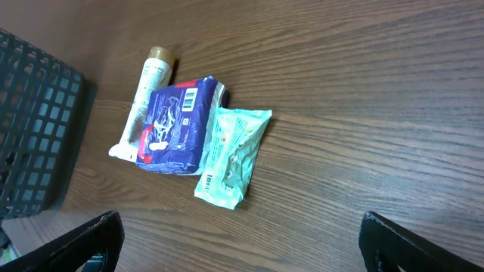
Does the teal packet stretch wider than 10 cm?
no
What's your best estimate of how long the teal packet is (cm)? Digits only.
12.2
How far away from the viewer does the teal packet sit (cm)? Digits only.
30.5
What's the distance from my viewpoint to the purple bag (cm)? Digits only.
32.7
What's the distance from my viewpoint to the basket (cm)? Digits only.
52.6
